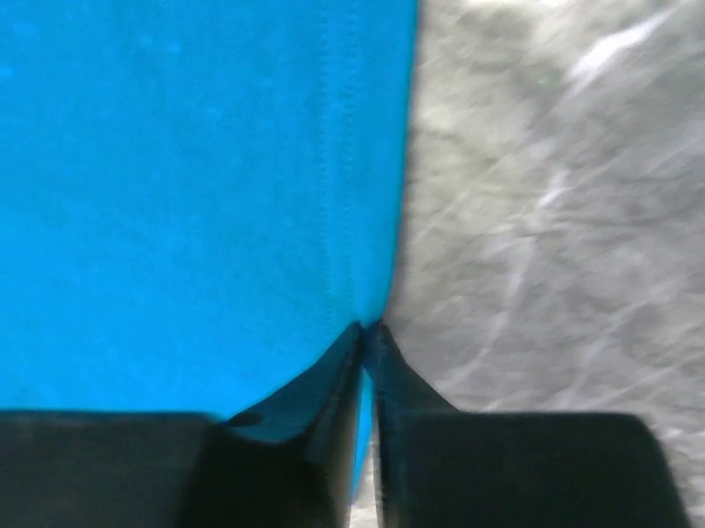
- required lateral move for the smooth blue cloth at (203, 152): left
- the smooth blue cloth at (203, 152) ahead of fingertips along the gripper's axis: 0.9in
